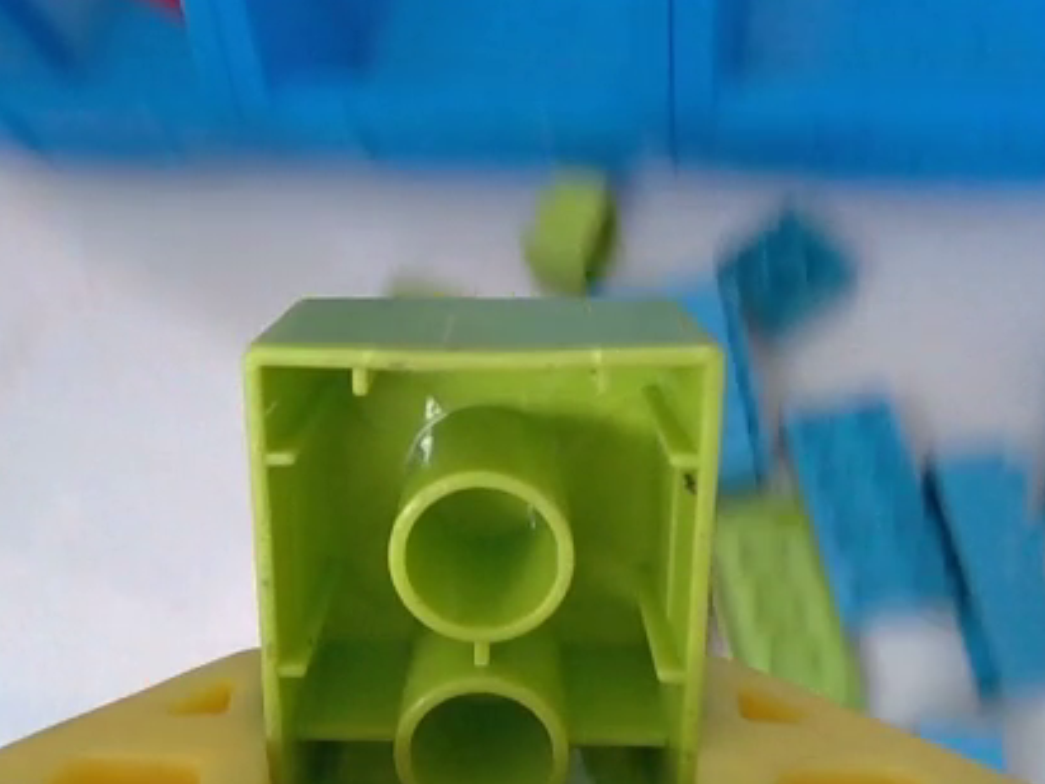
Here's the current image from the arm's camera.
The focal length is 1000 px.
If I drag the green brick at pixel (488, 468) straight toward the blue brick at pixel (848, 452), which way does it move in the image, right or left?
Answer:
Right
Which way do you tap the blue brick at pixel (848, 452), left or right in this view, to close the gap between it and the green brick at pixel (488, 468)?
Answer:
Left
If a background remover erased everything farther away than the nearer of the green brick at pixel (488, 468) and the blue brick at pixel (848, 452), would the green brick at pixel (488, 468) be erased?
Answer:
No
